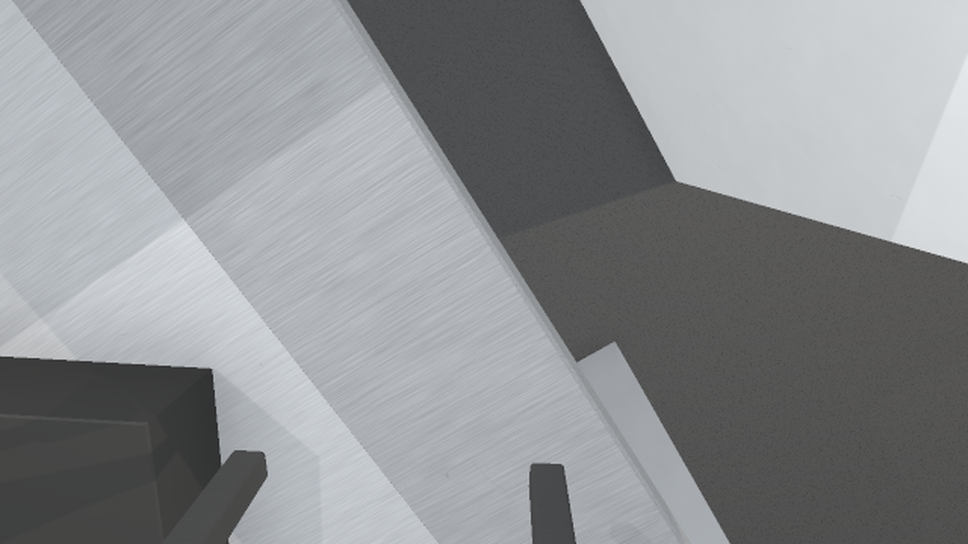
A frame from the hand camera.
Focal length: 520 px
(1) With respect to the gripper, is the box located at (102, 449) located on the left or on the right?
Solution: left
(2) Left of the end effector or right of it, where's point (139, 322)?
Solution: left
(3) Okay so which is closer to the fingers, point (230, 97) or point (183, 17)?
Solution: point (230, 97)
